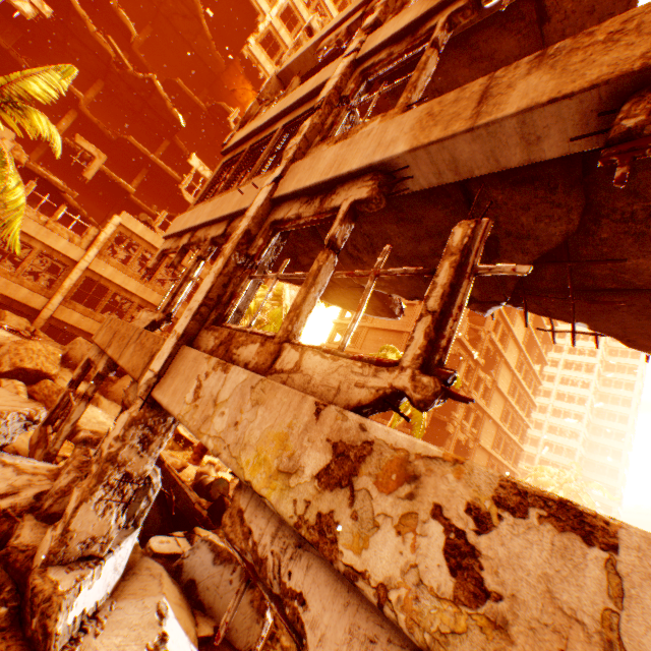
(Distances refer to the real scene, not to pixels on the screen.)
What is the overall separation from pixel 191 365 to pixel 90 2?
30.7 m

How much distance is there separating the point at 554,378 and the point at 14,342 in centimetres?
7097

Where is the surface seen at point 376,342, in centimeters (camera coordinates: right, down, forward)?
(522, 170, 3306)

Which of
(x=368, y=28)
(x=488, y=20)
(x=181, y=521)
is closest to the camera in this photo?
(x=488, y=20)

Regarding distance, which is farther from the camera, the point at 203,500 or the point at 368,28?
the point at 203,500

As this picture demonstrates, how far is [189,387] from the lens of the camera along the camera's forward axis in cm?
332

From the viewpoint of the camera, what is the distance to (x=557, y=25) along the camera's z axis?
4.16 m

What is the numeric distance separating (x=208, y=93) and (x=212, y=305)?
103 ft

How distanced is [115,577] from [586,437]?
2795 inches

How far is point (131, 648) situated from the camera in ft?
10.4

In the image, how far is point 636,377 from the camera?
55469 mm

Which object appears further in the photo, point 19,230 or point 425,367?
point 19,230

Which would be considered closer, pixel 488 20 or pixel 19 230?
pixel 488 20

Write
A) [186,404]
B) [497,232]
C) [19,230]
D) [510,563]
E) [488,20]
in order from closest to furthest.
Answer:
[510,563] < [186,404] < [497,232] < [488,20] < [19,230]

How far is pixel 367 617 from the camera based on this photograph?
1414 millimetres

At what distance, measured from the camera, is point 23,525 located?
378 centimetres

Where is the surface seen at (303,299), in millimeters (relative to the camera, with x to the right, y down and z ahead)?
(-204, -242, 3035)

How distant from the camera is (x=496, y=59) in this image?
4.76 meters

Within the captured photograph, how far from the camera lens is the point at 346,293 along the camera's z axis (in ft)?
23.5

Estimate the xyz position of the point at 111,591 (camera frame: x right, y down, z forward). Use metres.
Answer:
(-2.44, 3.04, 3.71)

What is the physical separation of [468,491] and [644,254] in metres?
3.30

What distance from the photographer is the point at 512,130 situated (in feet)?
7.82

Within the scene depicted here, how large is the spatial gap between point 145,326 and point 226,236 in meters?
2.13
